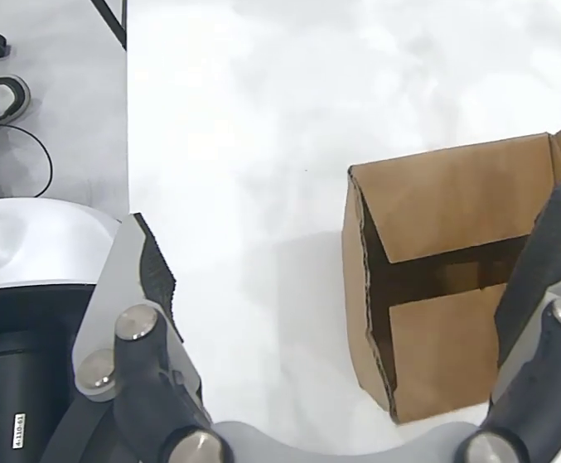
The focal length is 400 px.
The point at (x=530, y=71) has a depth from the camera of 23.1 centimeters.
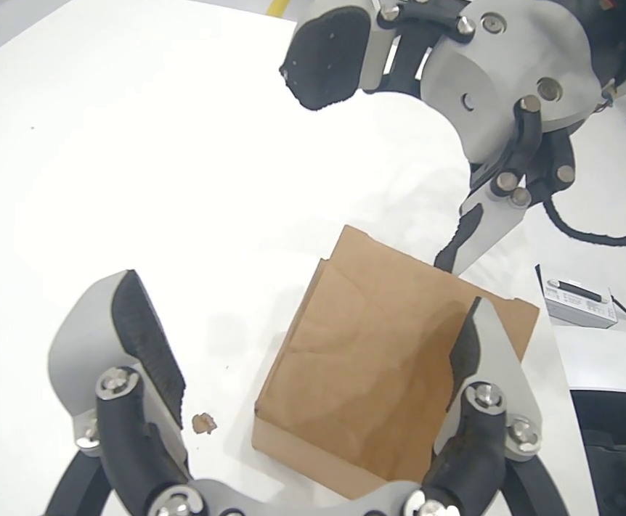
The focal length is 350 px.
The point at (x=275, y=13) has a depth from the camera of 223.5 centimeters.
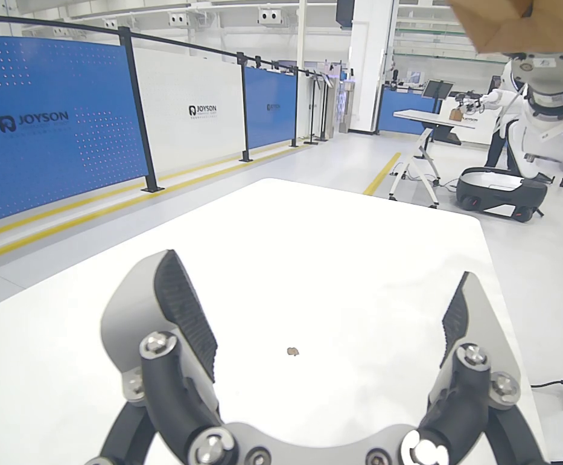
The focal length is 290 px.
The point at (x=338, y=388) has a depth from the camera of 25.3 centimeters.
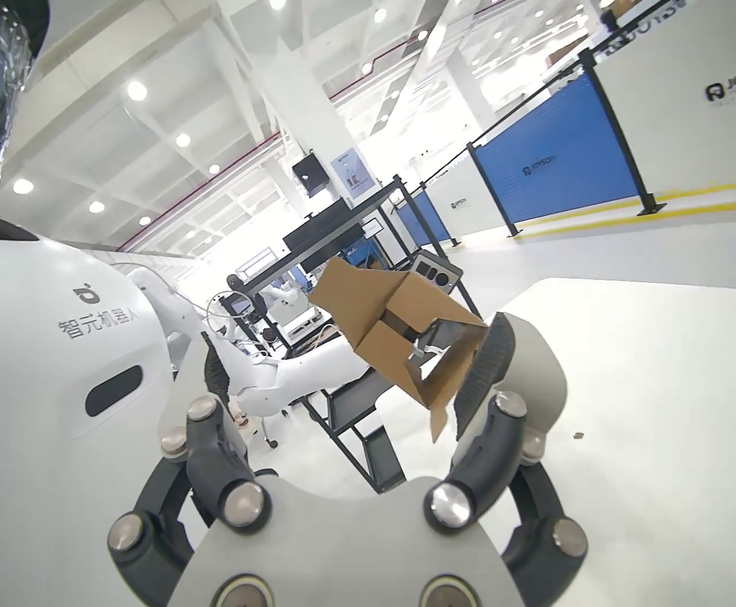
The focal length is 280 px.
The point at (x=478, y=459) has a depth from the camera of 6.6 centimeters.
